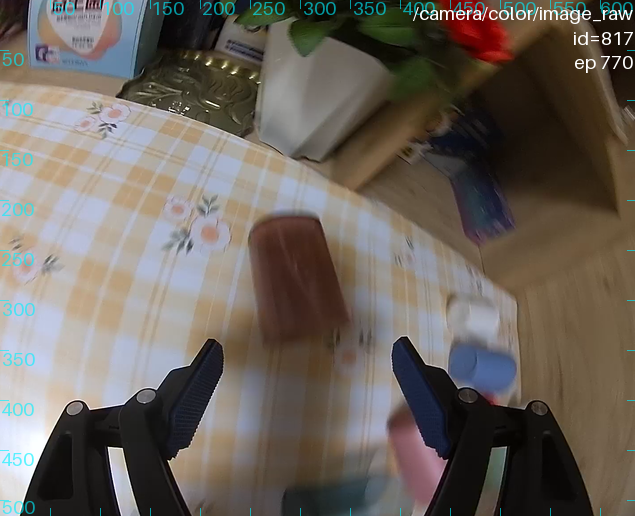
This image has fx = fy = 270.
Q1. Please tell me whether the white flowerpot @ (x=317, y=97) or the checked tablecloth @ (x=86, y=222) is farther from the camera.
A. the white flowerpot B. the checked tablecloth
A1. A.

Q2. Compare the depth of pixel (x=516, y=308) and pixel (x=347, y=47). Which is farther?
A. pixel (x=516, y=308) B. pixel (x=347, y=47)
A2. A.

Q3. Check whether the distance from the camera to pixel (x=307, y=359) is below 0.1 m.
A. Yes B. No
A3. B.

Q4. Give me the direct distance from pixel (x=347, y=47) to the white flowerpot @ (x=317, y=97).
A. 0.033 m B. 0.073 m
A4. B.

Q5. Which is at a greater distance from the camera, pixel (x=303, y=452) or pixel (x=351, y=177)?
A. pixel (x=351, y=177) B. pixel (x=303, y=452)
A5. A.

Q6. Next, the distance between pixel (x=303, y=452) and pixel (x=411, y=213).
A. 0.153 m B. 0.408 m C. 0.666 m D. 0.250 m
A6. B.

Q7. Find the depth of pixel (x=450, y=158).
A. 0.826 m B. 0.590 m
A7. B.

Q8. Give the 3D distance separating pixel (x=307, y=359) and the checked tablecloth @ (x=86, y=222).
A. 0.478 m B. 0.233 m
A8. B.

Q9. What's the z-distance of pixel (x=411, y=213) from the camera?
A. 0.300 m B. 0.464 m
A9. B.

